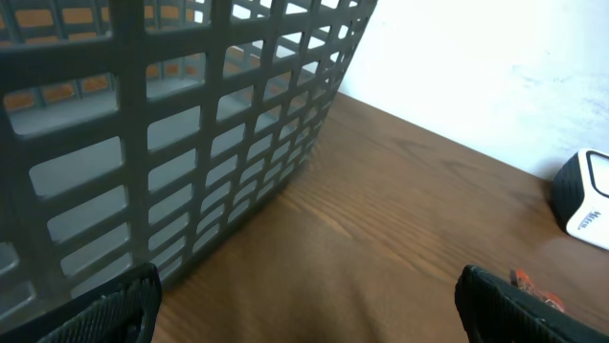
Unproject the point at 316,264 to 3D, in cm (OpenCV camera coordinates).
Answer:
(1.1, 8.7, 28.9)

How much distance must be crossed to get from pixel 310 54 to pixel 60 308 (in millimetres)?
170

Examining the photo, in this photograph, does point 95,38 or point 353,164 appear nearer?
point 95,38

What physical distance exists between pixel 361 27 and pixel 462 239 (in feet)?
0.889

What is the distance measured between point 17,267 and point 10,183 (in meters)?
0.035

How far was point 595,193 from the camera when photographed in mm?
397

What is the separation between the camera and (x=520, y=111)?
1.657ft

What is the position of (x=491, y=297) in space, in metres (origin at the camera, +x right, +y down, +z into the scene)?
(0.047, 0.032, 0.077)

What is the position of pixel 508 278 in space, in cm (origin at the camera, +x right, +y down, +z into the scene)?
(22.3, 11.7, 33.5)

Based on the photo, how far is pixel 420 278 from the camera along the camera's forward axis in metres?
0.305

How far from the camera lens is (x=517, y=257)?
36.4 cm

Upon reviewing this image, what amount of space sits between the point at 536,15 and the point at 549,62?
72 millimetres

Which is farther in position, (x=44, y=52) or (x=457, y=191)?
(x=457, y=191)

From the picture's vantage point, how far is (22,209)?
8.8 cm

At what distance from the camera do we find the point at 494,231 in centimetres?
39.3

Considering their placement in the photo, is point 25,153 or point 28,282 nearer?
point 25,153

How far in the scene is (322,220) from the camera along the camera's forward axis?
335mm

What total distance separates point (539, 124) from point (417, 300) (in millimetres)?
407

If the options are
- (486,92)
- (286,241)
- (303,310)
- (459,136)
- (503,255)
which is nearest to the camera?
(303,310)

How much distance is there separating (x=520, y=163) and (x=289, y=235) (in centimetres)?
47.1

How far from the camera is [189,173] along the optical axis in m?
0.149

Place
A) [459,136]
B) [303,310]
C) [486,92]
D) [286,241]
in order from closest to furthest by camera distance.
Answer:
1. [303,310]
2. [286,241]
3. [486,92]
4. [459,136]

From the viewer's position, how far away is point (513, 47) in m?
0.466
